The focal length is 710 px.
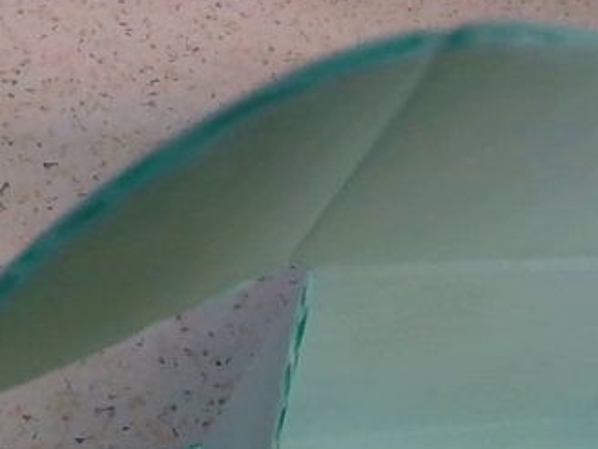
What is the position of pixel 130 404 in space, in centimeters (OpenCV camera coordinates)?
(-4.9, 5.2, 20.2)

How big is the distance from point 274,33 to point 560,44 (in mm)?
284

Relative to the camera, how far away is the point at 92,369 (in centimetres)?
20.6

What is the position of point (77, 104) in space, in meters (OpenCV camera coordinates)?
(-0.086, -0.046, 0.273)

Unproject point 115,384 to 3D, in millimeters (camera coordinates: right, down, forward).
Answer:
(-54, 47, 205)

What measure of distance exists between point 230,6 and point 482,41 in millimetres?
299

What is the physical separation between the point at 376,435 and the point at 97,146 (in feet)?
0.517

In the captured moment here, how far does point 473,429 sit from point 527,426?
0.054 ft

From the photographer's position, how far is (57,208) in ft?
0.790

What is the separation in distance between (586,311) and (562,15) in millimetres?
318

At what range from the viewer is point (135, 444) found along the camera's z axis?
0.194m

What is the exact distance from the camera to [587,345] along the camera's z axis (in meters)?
0.132

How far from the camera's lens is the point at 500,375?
0.138m

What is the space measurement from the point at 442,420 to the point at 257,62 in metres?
0.198

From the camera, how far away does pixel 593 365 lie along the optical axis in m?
0.143

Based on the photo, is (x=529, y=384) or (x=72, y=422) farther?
(x=72, y=422)

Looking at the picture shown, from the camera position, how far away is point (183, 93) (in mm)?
290

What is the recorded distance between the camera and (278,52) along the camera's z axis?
32.1 cm

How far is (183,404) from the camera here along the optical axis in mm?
206
